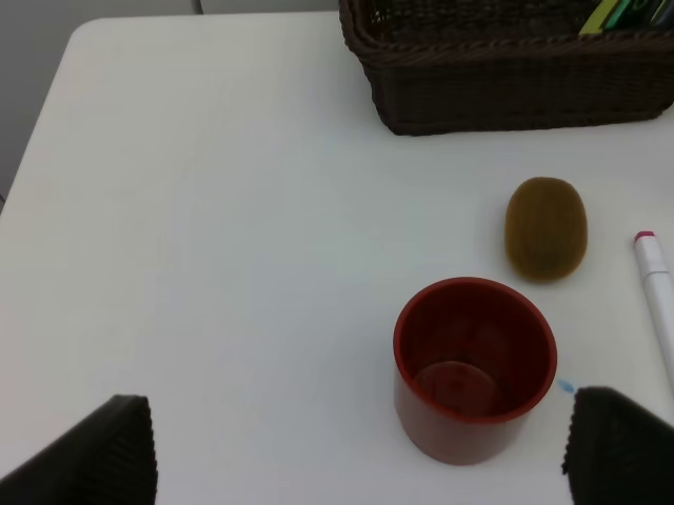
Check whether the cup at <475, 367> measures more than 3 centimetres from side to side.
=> Yes.
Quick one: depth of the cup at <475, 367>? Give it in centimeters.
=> 40.9
